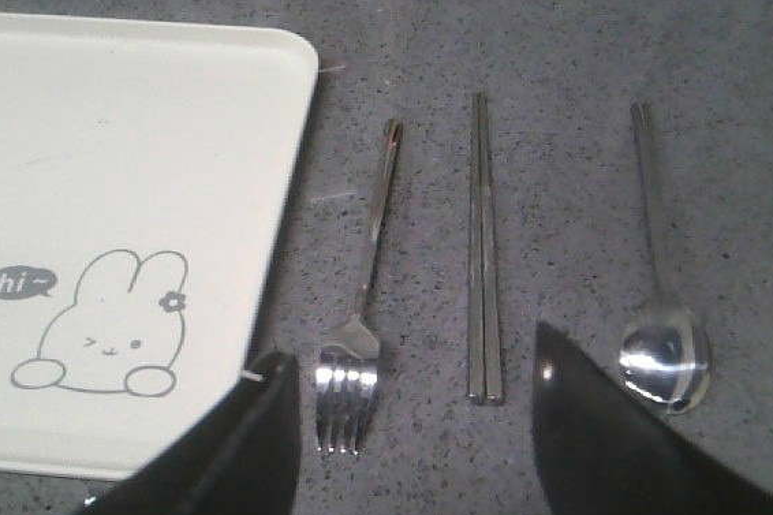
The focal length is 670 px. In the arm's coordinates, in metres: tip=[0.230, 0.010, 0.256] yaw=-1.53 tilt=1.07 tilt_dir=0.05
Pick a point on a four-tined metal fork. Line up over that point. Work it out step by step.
Four-tined metal fork: pixel (359, 338)
Going straight down, the gripper lands: below the image
Error right in the image ~ -0.028 m
Error up in the image ~ 0.092 m
Image right, in the arm's axes = (cos(yaw), sin(yaw)) = (cos(-1.53), sin(-1.53)) = (0.041, -0.999)
Image up, in the arm's axes = (-sin(yaw), cos(yaw)) = (0.999, 0.041)
Move = error right * image right + error up * image up = -0.028 * (0.041, -0.999) + 0.092 * (0.999, 0.041) = (0.091, 0.032) m
Target = tip + move = (0.230, 0.010) + (0.091, 0.032) = (0.321, 0.042) m
Distance to move = sqrt(0.091**2 + 0.032**2) = 0.096 m
Lined up already (within 0.02 m)? 0.096 >= 0.02, so no
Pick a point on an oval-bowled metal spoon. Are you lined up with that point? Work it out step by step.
Oval-bowled metal spoon: pixel (660, 312)
Going straight down, the gripper lands: below the image
Error right in the image ~ 0.102 m
Error up in the image ~ 0.107 m
Image right, in the arm's axes = (cos(yaw), sin(yaw)) = (cos(-1.53), sin(-1.53)) = (0.041, -0.999)
Image up, in the arm's axes = (-sin(yaw), cos(yaw)) = (0.999, 0.041)
Move = error right * image right + error up * image up = 0.102 * (0.041, -0.999) + 0.107 * (0.999, 0.041) = (0.111, -0.098) m
Target = tip + move = (0.230, 0.010) + (0.111, -0.098) = (0.341, -0.088) m
Distance to move = sqrt(0.111**2 + (-0.098)**2) = 0.148 m
Lined up (within 0.02 m)? 0.148 >= 0.02, so no
